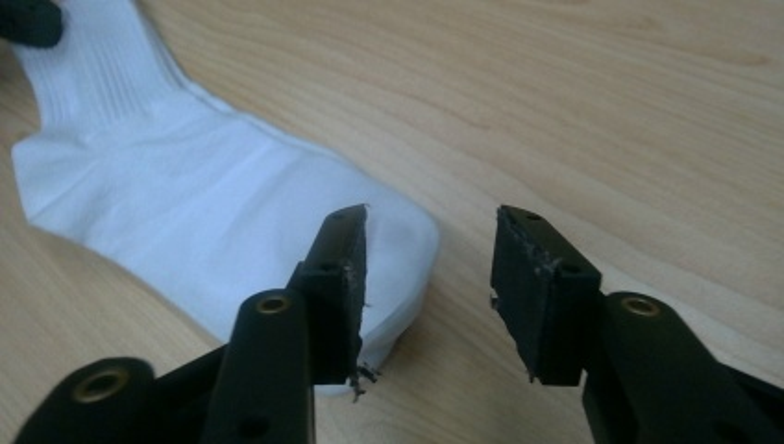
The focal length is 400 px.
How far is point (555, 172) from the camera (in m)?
0.169
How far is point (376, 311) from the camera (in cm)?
13.7
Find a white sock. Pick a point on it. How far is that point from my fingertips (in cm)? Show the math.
Where the fingertips would meet: pixel (423, 245), depth ≈ 11.2 cm
White sock: pixel (161, 178), depth ≈ 18.4 cm
Ahead = object depth - fingertip depth = 18.4 - 11.2 = 7.2 cm
Right of the fingertips ≈ -11.4 cm
Down from the fingertips ≈ -2.6 cm
Total distance = √(ahead² + right² + down²) = √(7.2² + (-11.4)² + (-2.6)²) = 13.7 cm
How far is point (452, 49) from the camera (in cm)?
20.2
